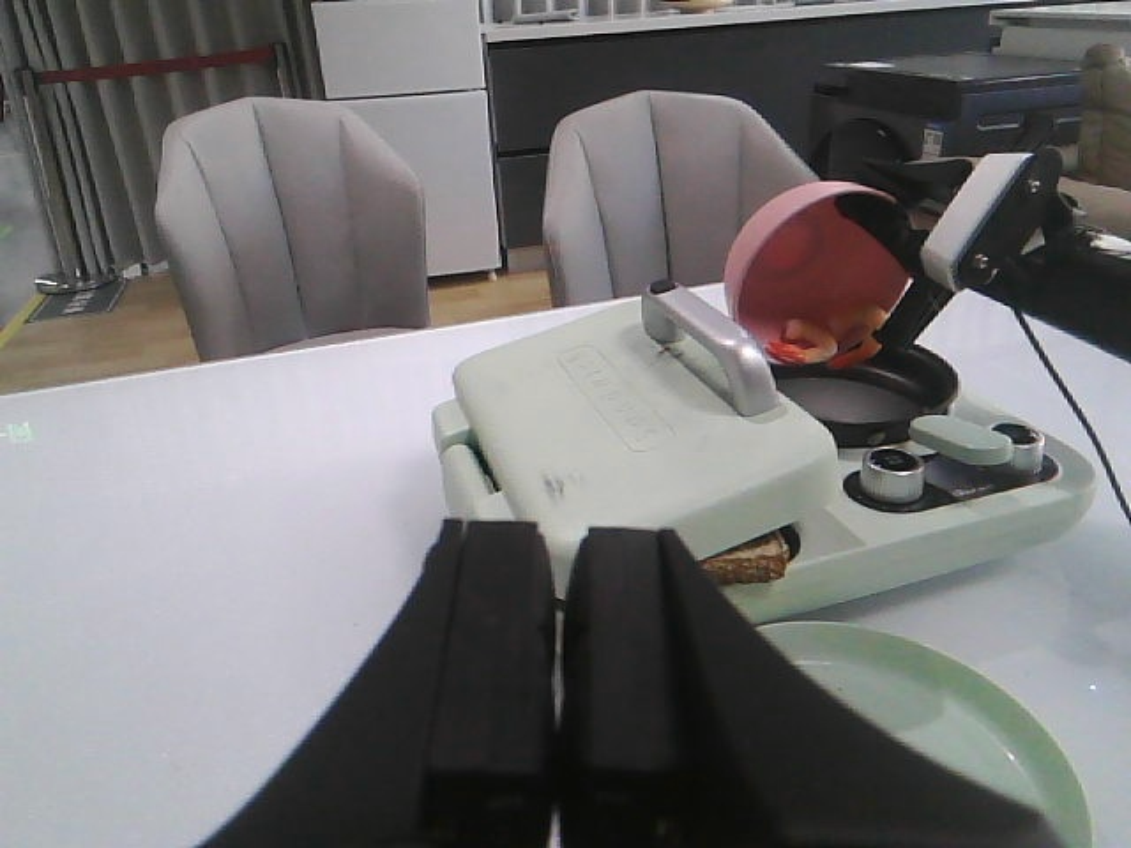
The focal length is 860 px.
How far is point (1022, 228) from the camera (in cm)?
45.4
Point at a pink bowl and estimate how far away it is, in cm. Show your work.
Position in the image: (806, 264)
Edge pixels: (794, 188), (829, 321)
Size in pixels = sqrt((829 - 794)^2 + (321 - 188)^2) = 138 px
Real size ≈ 10.1 cm
Distance from the camera = focal length * real size / size in pixels = 860 * 10.1 / 138 = 62.9 cm
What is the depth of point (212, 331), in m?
1.606
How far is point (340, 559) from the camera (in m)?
0.576
